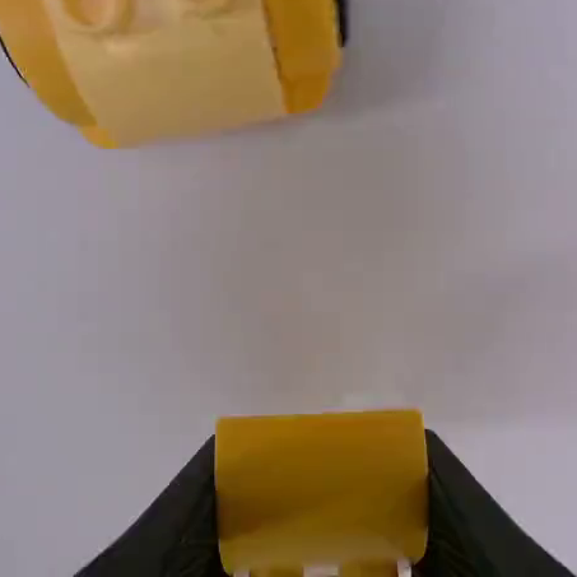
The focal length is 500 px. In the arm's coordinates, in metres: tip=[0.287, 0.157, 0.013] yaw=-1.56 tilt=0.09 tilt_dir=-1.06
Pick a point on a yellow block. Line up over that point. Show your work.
Yellow block: pixel (322, 488)
Going straight down, the gripper lands at: (327, 460)
Offset right in the picture ≈ -0.002 m
Offset up in the picture ≈ 0.011 m, after correcting for the viewing angle (in raw pixels, the point is below the landing spot)
Picture right, in the arm's axes = (cos(yaw), sin(yaw)) = (cos(-1.56), sin(-1.56)) = (0.011, -1.000)
Picture up, in the arm's axes = (-sin(yaw), cos(yaw)) = (1.000, 0.011)
Move = offset right * picture right + offset up * picture up = -0.002 * (0.011, -1.000) + 0.011 * (1.000, 0.011) = (0.011, 0.002) m
Target = tip + move = (0.287, 0.157) + (0.011, 0.002) = (0.298, 0.159) m
Length of the move = sqrt(0.011^2 + 0.002^2) = 0.011 m
Lined up to begin with (within 0.02 m)? 0.011 < 0.02, so yes
